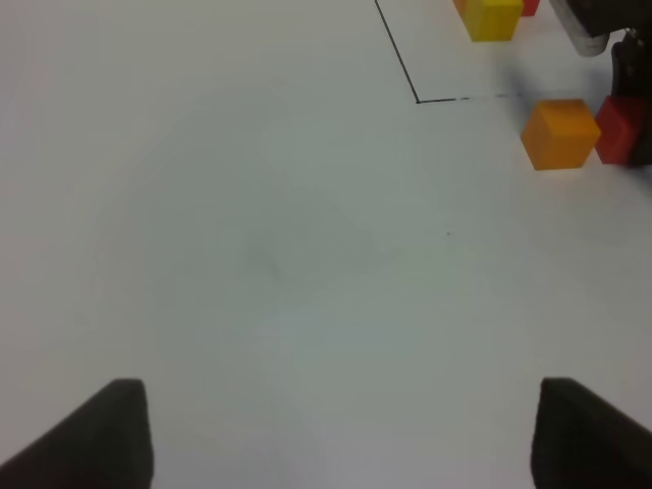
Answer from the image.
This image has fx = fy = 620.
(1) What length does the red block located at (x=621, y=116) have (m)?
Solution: About 0.052 meters.
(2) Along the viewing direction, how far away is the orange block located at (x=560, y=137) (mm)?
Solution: Close to 465 millimeters.
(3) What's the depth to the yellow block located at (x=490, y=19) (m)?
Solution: I'd say 0.573 meters.
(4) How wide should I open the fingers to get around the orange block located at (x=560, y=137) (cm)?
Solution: Somewhere near 5.9 centimeters.
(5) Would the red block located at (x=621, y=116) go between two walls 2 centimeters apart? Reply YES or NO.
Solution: NO
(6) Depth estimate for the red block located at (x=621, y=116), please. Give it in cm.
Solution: I'd say 47.0 centimeters.
